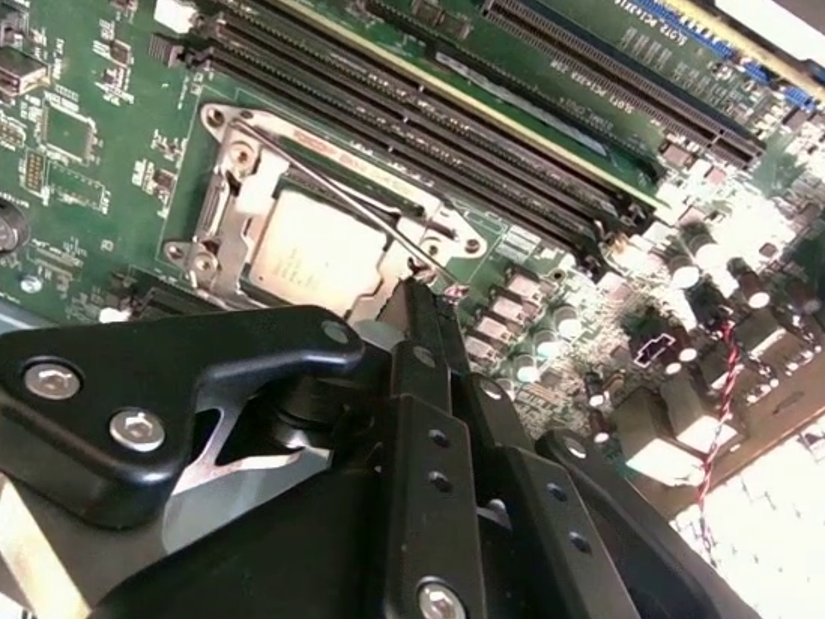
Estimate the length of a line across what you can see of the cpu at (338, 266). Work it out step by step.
Real size ≈ 4.3 cm
Edges: (265, 232), (378, 285)
Apparent size = √((378 − 265)² + (285 − 232)²) = 125 px
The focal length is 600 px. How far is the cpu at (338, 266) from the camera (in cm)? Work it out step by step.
Depth = focal length × real size / apparent size = 600 × 4.3 / 125 = 20.6 cm
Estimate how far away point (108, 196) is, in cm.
21.2
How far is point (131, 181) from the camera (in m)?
0.207
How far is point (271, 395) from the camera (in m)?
0.107
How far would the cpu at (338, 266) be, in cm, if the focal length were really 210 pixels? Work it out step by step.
Depth = focal length × real size / apparent size = 210 × 4.3 / 125 = 7.2 cm
